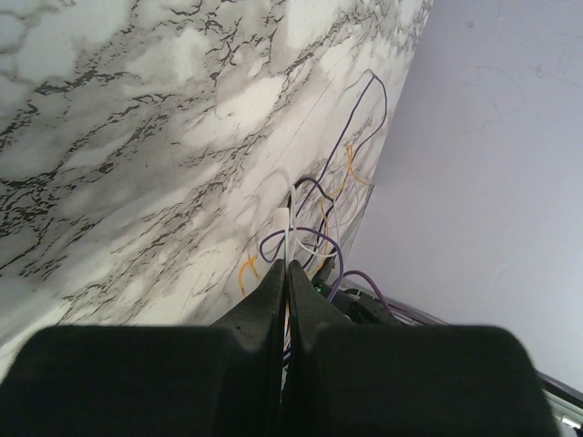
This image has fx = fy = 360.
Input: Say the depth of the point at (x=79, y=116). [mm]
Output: 92
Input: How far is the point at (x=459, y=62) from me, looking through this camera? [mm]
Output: 566
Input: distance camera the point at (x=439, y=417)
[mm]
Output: 29
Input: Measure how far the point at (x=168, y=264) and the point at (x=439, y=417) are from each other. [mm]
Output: 147
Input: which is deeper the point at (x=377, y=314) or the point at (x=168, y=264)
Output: point at (x=377, y=314)
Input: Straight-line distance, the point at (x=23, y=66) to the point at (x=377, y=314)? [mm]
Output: 449
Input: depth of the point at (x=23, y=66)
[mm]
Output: 76
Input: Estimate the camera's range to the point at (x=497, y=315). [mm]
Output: 754
